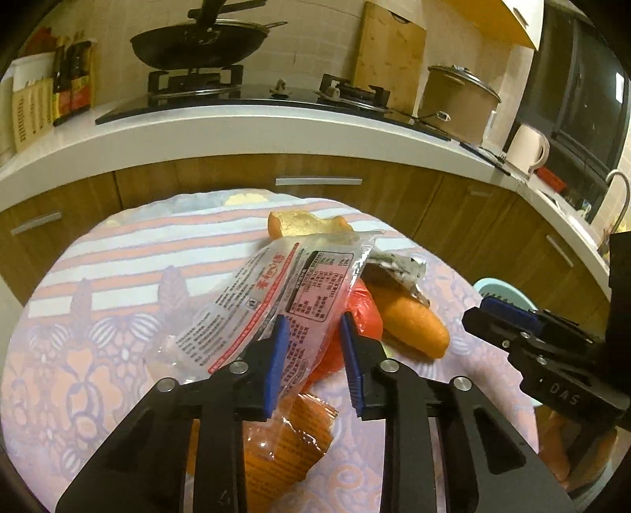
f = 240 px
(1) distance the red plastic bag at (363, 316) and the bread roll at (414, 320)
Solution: The real-world distance between the red plastic bag at (363, 316) and the bread roll at (414, 320) is approximately 69 mm.
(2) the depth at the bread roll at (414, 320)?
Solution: From the viewpoint of this photo, the bread roll at (414, 320) is 178 mm away.
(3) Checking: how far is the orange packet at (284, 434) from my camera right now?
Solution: The orange packet at (284, 434) is at a depth of 108 mm.
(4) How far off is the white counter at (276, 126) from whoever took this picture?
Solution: The white counter at (276, 126) sits 263 mm from the camera.
